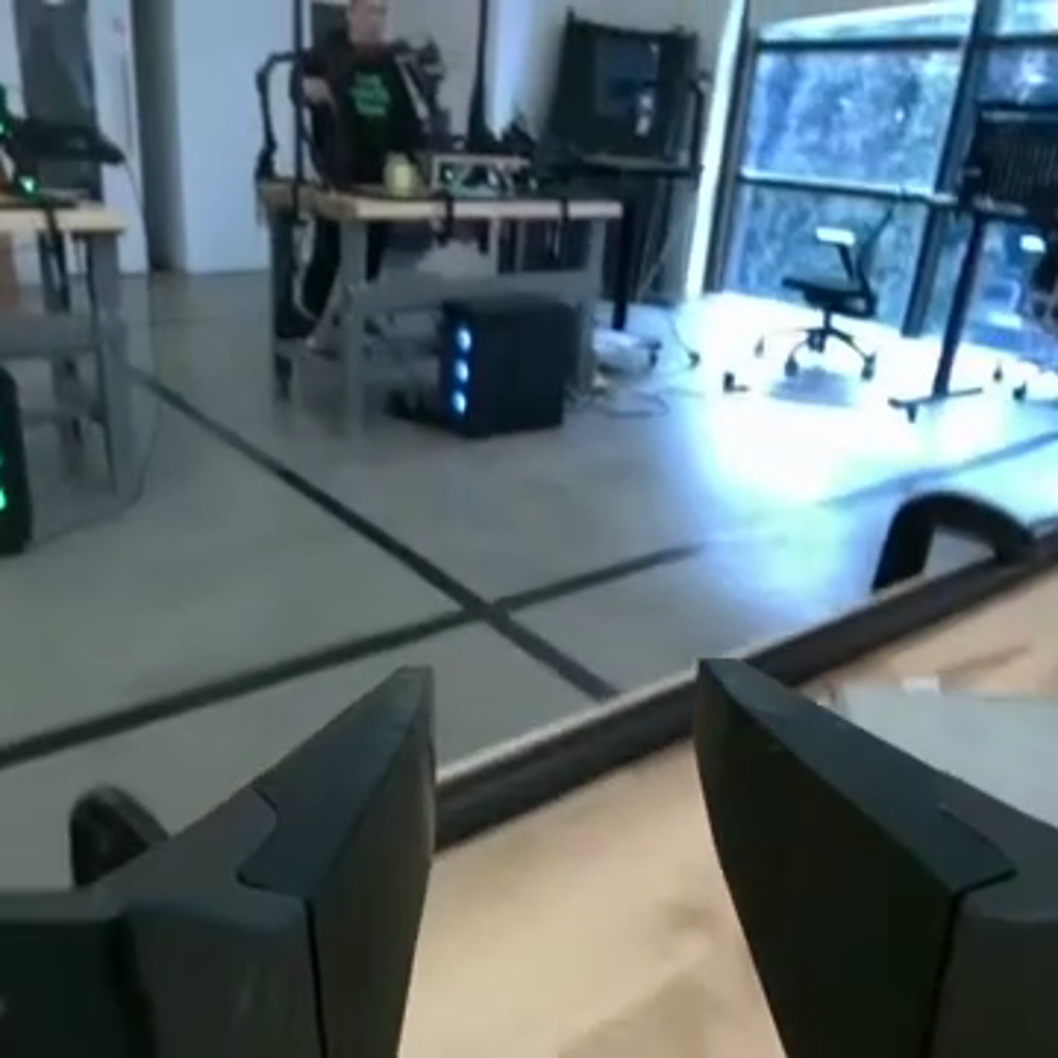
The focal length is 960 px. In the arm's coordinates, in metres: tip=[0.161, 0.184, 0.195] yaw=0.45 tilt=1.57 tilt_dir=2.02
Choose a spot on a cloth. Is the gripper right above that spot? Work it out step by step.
Cloth: at (1053, 771)
Going straight down, the gripper lands: below the picture
Offset right in the picture ≈ 0.267 m
Offset up in the picture ≈ 0.268 m
Picture right, in the arm's axes = (cos(yaw), sin(yaw)) = (cos(0.45), sin(0.45)) = (0.900, 0.435)
Picture up, in the arm's axes = (-sin(yaw), cos(yaw)) = (-0.435, 0.900)
Move = offset right × picture right + offset up × picture up = 0.267 × (0.900, 0.435) + 0.268 × (-0.435, 0.900) = (0.124, 0.357) m
New position = tip + move = (0.161, 0.184) + (0.124, 0.357) = (0.285, 0.541) m
Length of the move = √(0.124² + 0.357²) = 0.378 m
Lined up (within 0.02 m)? 0.378 ≥ 0.02, so no
